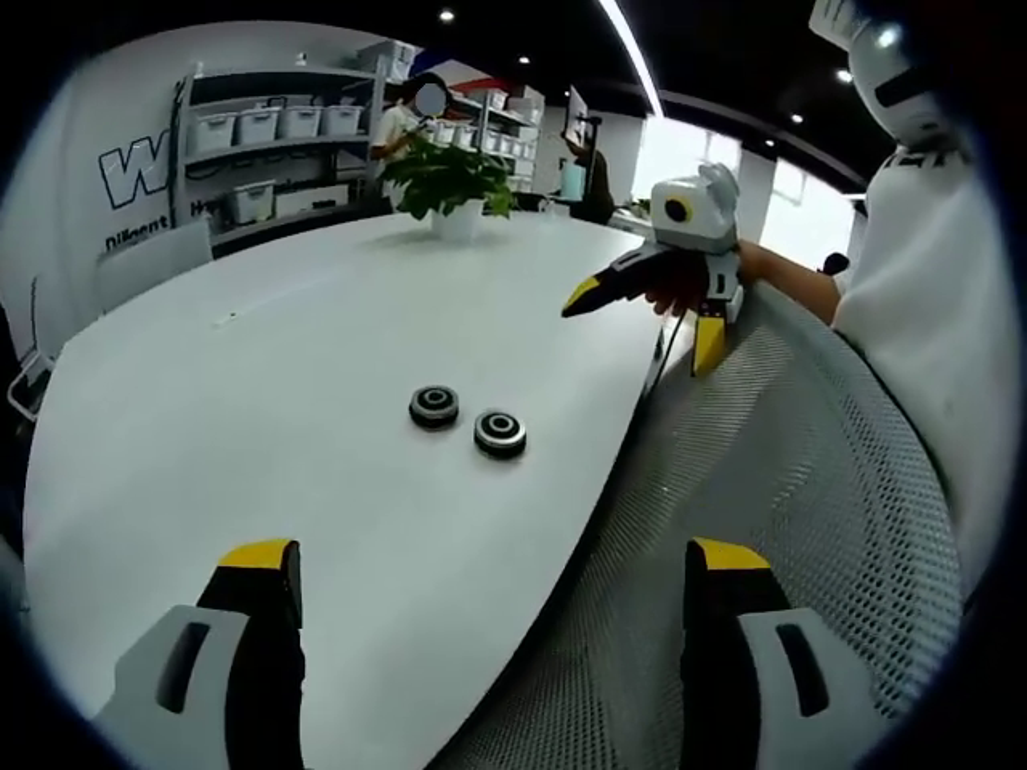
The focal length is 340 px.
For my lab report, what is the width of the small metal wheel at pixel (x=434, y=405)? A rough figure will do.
Roughly 4 centimeters.

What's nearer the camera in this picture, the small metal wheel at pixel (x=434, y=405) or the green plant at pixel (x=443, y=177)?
The small metal wheel is the nearer one.

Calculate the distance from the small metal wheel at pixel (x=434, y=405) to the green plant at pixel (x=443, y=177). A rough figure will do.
It comes to 74 centimeters.

